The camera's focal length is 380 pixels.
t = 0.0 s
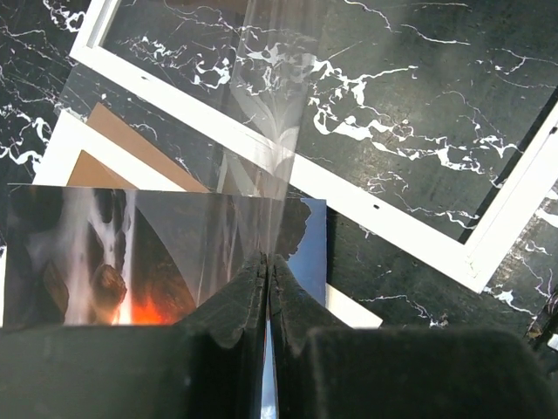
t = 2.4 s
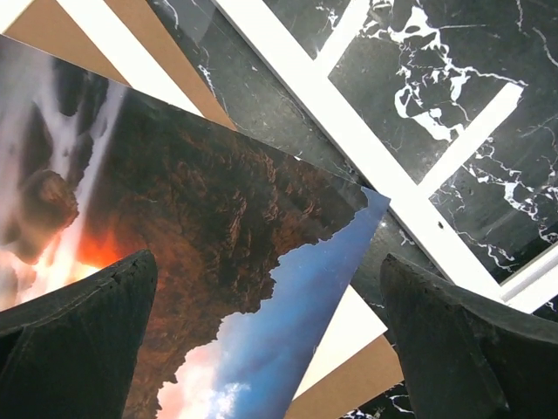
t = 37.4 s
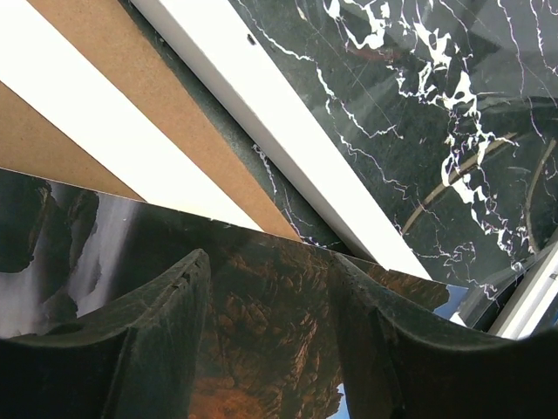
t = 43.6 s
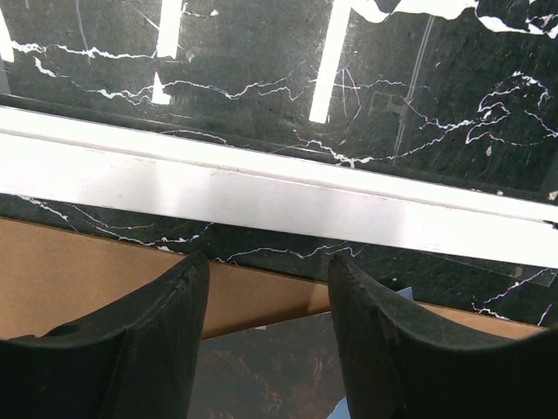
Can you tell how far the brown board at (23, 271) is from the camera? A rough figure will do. About 0.14 m.
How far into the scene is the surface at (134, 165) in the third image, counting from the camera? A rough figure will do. About 0.15 m.
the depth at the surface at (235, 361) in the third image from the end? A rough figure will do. About 0.30 m.
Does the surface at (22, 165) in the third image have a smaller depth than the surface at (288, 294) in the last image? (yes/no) Yes.
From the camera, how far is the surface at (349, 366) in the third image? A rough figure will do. About 0.11 m.
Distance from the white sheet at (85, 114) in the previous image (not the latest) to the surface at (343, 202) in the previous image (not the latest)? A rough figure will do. About 0.12 m.
